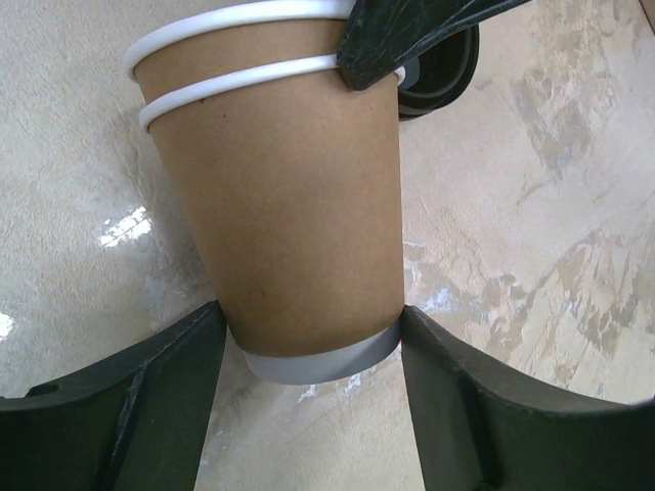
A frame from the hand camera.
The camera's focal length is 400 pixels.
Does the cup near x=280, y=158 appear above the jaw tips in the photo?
yep
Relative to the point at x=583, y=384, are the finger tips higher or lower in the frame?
higher
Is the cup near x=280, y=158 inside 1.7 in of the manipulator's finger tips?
nope
